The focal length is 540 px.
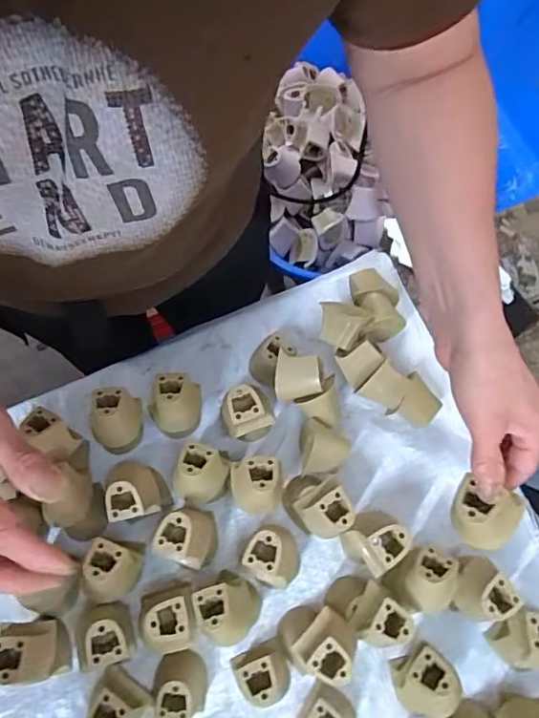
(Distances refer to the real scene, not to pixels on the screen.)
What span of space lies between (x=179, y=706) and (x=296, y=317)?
355 mm

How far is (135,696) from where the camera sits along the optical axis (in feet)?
1.44

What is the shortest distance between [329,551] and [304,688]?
0.11 metres

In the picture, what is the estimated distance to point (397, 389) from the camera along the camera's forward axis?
1.647ft

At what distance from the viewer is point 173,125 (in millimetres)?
249

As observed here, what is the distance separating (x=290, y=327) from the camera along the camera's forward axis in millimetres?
554

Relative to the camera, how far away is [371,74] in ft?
1.15

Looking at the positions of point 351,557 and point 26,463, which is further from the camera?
point 351,557

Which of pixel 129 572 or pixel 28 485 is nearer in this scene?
pixel 28 485

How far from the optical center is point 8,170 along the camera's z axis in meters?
0.26

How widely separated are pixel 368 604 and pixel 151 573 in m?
0.19

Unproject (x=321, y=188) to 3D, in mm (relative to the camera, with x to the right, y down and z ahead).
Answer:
(74, -241, 765)

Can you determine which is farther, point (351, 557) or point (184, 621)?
point (351, 557)

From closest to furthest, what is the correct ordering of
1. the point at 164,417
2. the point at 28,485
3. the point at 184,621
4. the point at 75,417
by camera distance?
1. the point at 28,485
2. the point at 184,621
3. the point at 164,417
4. the point at 75,417

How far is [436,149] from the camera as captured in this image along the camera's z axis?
35.3cm

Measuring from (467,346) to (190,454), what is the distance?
0.788 feet

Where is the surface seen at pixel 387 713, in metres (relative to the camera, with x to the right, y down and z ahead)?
(0.097, 0.292, 0.446)

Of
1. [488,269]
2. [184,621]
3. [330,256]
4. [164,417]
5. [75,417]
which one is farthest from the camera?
[330,256]

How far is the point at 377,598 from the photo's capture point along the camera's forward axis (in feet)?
1.44

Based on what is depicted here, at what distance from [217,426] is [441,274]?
26.2 cm

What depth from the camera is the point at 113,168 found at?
10.28 inches

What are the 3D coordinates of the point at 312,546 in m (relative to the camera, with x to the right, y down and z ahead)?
(0.038, 0.170, 0.489)

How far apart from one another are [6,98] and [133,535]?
1.229 feet
